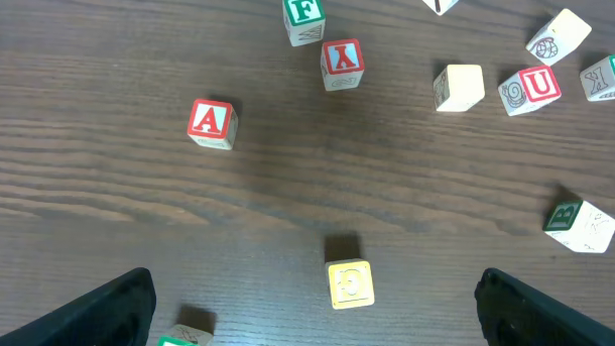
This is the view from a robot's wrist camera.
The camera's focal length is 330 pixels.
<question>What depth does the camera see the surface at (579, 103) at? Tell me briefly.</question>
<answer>Maybe 299 millimeters.</answer>
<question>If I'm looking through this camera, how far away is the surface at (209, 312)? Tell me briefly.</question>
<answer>Approximately 253 millimeters.</answer>
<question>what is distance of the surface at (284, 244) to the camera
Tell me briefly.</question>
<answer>About 264 millimeters.</answer>
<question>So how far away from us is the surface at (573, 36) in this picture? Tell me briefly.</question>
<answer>277 millimeters.</answer>
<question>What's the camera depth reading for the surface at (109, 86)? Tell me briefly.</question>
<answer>It's about 285 millimeters away.</answer>
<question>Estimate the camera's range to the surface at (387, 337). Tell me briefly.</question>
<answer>Close to 254 millimeters.</answer>
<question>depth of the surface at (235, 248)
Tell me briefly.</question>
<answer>Maybe 263 millimeters.</answer>
